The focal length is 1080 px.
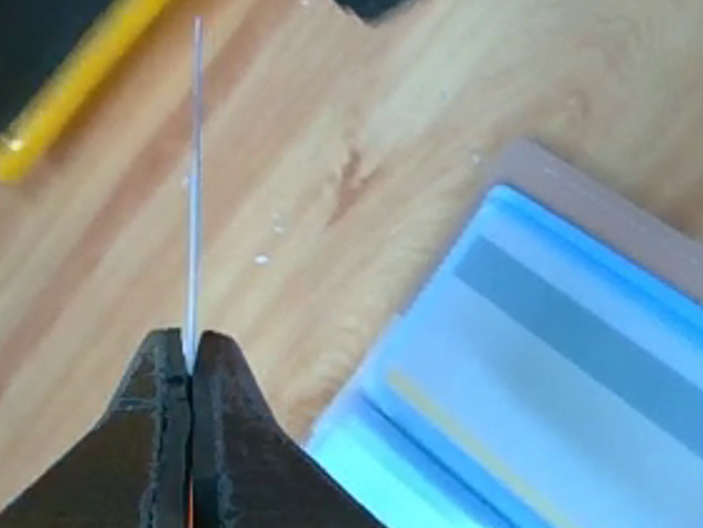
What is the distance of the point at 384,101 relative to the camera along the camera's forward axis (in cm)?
32.3

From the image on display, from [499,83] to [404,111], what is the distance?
0.095ft

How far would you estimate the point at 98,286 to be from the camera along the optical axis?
0.360 metres

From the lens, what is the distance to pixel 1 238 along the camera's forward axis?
0.384 meters

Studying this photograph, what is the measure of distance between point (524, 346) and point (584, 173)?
0.159ft

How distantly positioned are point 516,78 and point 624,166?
0.128 feet

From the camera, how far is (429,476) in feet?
0.954

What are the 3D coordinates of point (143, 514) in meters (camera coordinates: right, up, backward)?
(-0.017, -0.020, -0.085)

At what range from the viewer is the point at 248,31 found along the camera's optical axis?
348mm

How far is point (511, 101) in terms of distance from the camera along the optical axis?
0.305 meters

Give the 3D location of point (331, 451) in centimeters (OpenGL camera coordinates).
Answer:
(-0.7, -5.1, -30.2)

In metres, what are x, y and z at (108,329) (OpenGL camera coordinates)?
(-0.082, -0.022, -0.355)

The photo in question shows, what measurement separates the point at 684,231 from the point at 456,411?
7.2 centimetres

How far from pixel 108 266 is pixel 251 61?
0.275ft

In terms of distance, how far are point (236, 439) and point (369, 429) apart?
20.0cm

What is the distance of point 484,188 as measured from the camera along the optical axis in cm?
30.5

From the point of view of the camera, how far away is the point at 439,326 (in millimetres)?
294

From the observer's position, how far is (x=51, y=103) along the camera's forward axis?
13.39 inches
